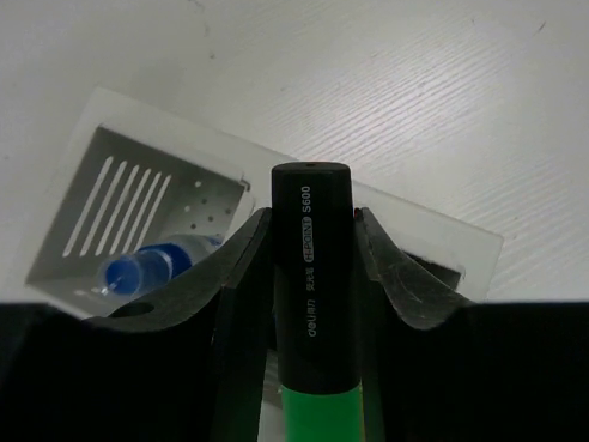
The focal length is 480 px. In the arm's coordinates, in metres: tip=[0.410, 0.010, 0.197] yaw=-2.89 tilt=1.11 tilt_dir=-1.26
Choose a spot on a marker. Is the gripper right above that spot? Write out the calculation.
Marker: at (313, 211)
Where the gripper would land: (316, 219)
Error right in the picture ≈ 0.001 m
Error up in the picture ≈ 0.000 m
Picture right, in the arm's axes = (cos(yaw), sin(yaw)) = (cos(-2.89), sin(-2.89)) = (-0.969, -0.249)
Picture up, in the arm's axes = (-sin(yaw), cos(yaw)) = (0.249, -0.969)
Move = error right × picture right + error up × picture up = 0.001 × (-0.969, -0.249) + 0.000 × (0.249, -0.969) = (-0.001, 0.000) m
Target = tip + move = (0.410, 0.010) + (-0.001, 0.000) = (0.409, 0.010) m
Length of the move = √((-0.001)² + 0.000²) = 0.001 m
Lined up (within 0.02 m)? 0.001 < 0.02, so yes
